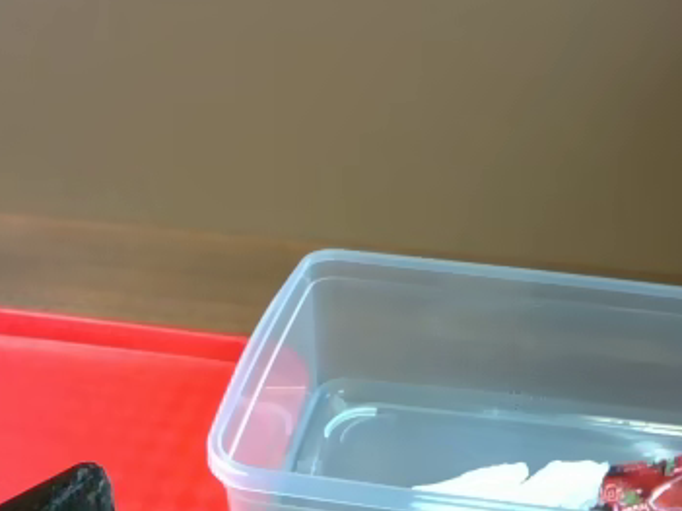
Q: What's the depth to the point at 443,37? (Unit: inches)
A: roughly 21.5 inches
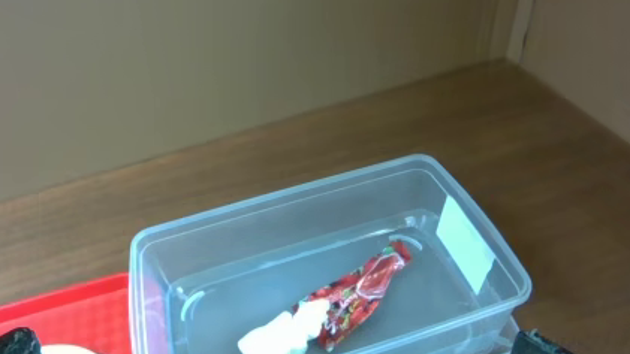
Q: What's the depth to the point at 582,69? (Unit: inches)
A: roughly 27.4 inches
